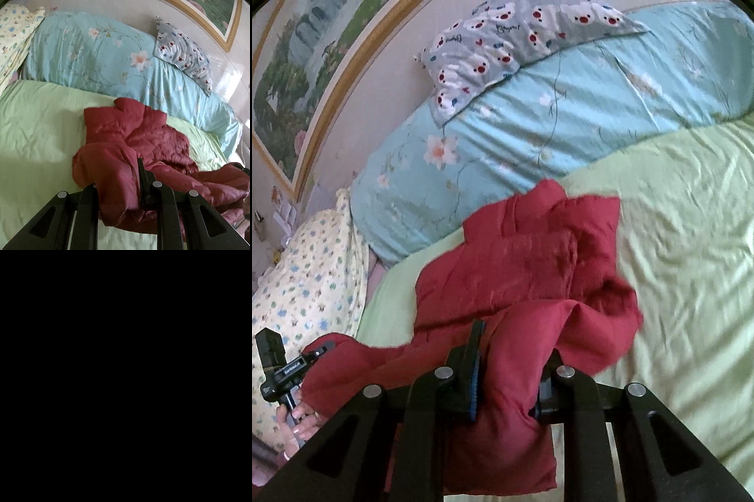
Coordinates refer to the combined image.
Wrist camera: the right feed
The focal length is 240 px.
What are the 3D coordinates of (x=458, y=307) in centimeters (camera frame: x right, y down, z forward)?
(-7.6, 9.8, 40.2)

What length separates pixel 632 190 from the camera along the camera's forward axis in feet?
1.293

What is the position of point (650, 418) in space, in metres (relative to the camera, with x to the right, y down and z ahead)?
(0.049, 0.054, 0.051)

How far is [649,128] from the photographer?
41.5 centimetres

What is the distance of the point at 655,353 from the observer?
0.653 feet

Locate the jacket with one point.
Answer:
(528,263)

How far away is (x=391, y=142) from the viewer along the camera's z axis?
621mm

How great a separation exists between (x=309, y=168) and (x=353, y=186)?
0.622 m

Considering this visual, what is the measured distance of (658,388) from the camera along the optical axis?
6.52 inches

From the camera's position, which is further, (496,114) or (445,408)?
(496,114)

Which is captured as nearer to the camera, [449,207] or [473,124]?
[473,124]

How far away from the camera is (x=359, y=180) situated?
0.772 m

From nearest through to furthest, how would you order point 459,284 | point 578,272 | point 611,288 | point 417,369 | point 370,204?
point 417,369 < point 611,288 < point 578,272 < point 459,284 < point 370,204

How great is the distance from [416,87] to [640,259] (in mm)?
843

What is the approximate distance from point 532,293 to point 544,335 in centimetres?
24.7

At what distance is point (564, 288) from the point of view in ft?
1.023

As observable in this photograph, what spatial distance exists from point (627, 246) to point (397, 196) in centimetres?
66.6

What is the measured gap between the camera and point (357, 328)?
2.364 feet
